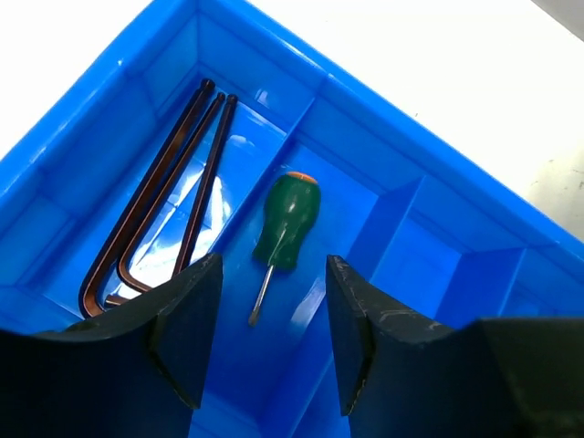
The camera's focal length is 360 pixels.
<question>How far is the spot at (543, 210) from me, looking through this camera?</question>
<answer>About 31.2 cm from the camera.</answer>
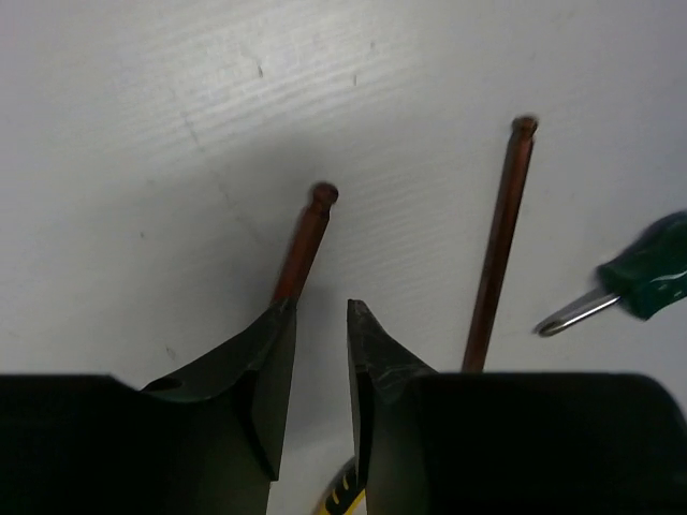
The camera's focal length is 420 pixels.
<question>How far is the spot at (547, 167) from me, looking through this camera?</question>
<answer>About 19.0 cm from the camera.</answer>
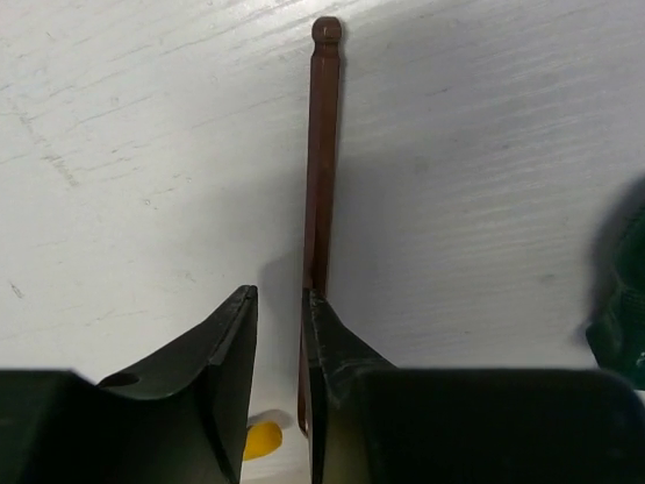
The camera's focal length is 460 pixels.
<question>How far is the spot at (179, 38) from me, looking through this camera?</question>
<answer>About 13.0 cm from the camera.</answer>
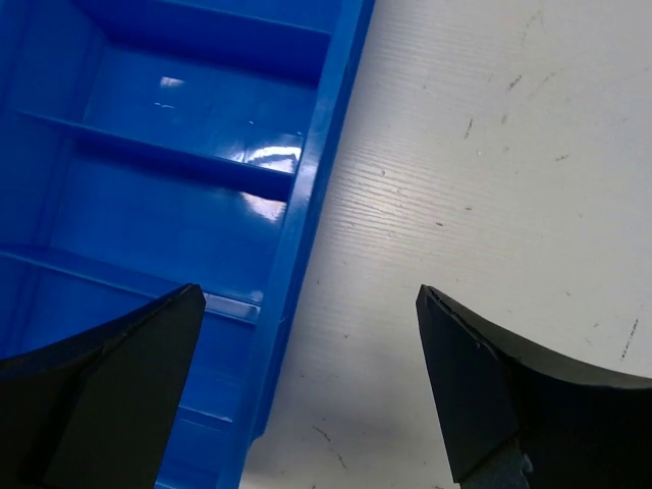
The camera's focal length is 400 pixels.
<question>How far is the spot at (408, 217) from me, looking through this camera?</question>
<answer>About 26.7 cm from the camera.</answer>
